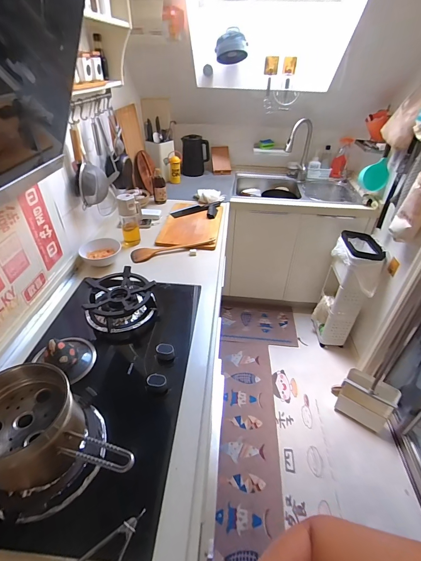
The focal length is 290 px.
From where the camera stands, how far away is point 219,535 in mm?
1114

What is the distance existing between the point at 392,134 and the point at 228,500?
5.587 feet

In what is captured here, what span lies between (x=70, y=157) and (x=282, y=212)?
1122mm

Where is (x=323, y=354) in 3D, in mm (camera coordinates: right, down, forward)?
(689, 452, 1773)

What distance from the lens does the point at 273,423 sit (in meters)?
1.465

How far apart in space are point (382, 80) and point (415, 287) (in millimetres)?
1110

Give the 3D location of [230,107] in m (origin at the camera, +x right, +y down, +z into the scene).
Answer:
(0.110, -0.980, 1.639)

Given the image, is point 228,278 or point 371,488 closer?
point 371,488

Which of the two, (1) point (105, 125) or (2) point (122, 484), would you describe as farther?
(1) point (105, 125)

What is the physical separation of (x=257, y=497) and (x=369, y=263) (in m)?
1.160

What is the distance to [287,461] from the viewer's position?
132.9cm

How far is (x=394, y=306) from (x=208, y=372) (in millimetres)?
980

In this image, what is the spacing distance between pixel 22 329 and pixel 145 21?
128.8 centimetres

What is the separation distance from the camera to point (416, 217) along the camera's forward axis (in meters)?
1.146

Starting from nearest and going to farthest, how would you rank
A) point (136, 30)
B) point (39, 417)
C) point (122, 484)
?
point (39, 417)
point (122, 484)
point (136, 30)

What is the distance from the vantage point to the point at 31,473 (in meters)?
0.487

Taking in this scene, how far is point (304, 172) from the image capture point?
1.797 meters

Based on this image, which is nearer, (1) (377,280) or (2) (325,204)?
(1) (377,280)

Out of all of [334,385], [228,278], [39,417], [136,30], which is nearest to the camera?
[39,417]

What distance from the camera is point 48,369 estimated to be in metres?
0.511

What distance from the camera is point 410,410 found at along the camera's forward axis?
1.382 meters

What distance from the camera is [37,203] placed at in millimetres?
902

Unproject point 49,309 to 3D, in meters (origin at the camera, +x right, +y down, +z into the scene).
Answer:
(-0.523, 0.095, 0.940)
